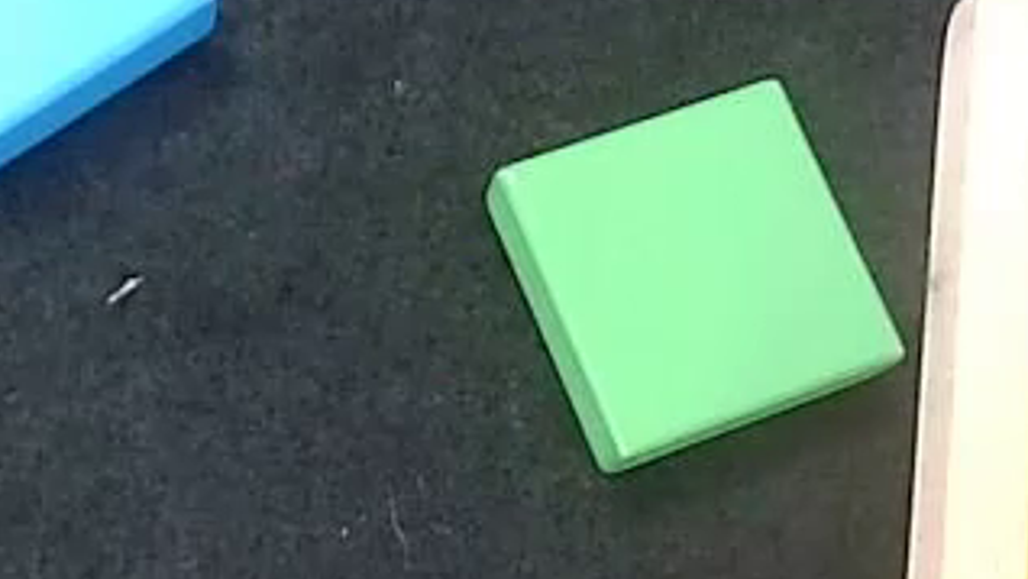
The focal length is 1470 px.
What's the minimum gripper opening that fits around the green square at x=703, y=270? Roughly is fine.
roughly 0.04 metres
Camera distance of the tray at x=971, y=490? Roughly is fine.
roughly 0.16 metres
